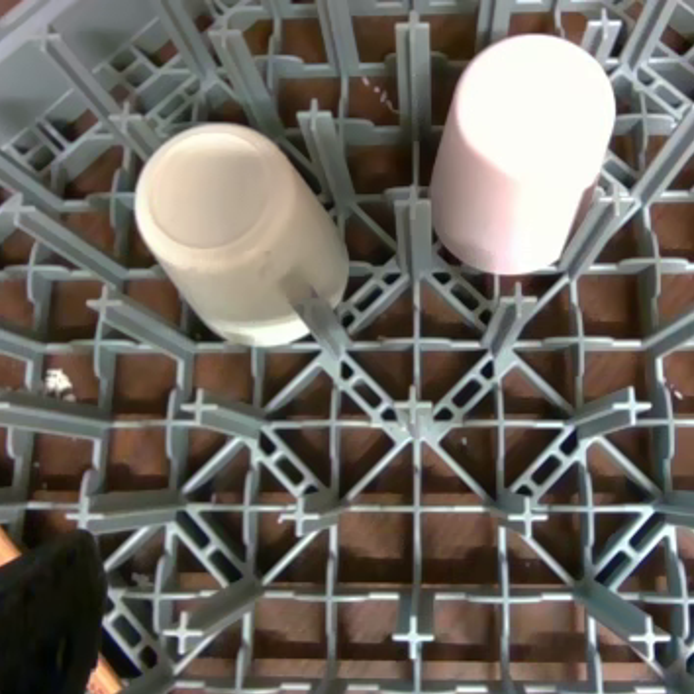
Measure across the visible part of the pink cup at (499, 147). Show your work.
True span: about 5.7 cm
Edges: (445, 129), (595, 179)
Apparent span = sqrt((595 - 445)^2 + (179 - 129)^2) = 158 px
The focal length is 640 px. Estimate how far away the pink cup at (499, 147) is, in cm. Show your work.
Depth = focal length * true span / apparent span = 640 * 5.7 / 158 = 23.1 cm
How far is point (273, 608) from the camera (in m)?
0.290
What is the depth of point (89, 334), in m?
0.321
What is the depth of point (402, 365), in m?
0.307
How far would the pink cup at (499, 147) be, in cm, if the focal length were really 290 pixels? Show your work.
Depth = focal length * true span / apparent span = 290 * 5.7 / 158 = 10.5 cm
